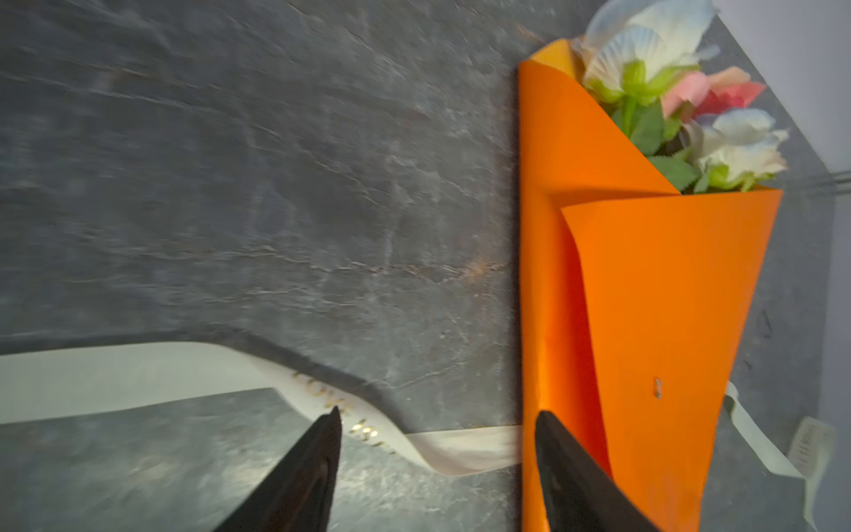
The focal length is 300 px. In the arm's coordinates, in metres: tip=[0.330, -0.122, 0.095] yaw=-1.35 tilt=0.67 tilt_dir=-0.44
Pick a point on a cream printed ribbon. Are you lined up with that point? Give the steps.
Cream printed ribbon: pixel (81, 381)
Spot straight below the gripper: (362, 366)
Error right in the picture ≈ -0.113 m
Error up in the picture ≈ 0.009 m (as if seen from straight overhead; perspective puts the point's pixel below the landing spot)
Picture right, in the arm's axes = (cos(yaw), sin(yaw)) = (cos(-1.35), sin(-1.35)) = (0.219, -0.976)
Picture up, in the arm's axes = (-sin(yaw), cos(yaw)) = (0.976, 0.219)
Move = error right × picture right + error up × picture up = -0.113 × (0.219, -0.976) + 0.009 × (0.976, 0.219) = (-0.016, 0.112) m
New position = tip + move = (0.330, -0.122) + (-0.016, 0.112) = (0.314, -0.010) m
Length of the move = √((-0.016)² + 0.112²) = 0.113 m
Lined up (within 0.02 m)? 0.113 ≥ 0.02, so no
